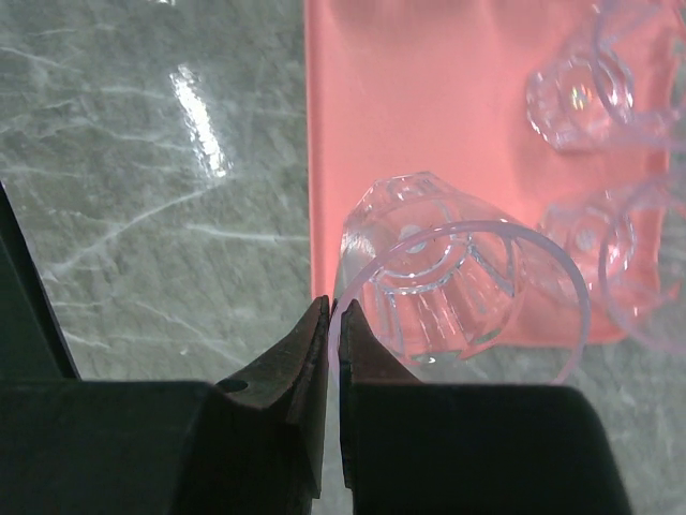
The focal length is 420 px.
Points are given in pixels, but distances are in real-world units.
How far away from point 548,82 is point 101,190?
0.949ft

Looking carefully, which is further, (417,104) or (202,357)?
(202,357)

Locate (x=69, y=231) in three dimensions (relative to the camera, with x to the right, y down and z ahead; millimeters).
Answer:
(-182, -15, 270)

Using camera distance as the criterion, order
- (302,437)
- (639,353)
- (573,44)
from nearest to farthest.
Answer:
(302,437) → (573,44) → (639,353)

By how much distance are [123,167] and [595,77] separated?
0.30m

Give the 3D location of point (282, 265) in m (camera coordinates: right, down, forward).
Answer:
(-0.045, 0.007, 0.274)

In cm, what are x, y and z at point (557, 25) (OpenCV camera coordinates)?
(12.6, -14.0, 25.4)

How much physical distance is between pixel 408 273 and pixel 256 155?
4.83 inches

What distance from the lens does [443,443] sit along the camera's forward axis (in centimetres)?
3.1

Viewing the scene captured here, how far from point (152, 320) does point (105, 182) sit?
0.306 feet

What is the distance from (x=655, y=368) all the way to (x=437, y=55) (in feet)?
0.84

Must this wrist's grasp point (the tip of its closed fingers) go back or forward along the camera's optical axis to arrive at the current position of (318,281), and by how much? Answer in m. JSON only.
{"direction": "forward", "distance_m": 0.120}

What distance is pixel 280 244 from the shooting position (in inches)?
10.73

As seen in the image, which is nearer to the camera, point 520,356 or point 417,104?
point 417,104

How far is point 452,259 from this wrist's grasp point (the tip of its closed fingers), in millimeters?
99

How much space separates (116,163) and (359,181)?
0.15 m

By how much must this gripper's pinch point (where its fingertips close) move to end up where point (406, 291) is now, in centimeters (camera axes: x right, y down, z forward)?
(3.5, 0.1, 7.8)

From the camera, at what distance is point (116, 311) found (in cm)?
27.7

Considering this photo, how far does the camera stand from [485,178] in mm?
266

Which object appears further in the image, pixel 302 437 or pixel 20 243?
pixel 20 243

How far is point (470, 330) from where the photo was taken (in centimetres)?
23.9

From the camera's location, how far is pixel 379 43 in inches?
10.02

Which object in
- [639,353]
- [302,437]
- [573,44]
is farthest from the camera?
[639,353]

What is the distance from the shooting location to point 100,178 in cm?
26.6

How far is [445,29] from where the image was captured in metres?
0.25

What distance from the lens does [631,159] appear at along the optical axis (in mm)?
265

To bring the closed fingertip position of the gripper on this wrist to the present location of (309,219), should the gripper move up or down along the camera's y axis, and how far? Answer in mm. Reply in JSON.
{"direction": "up", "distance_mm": 40}
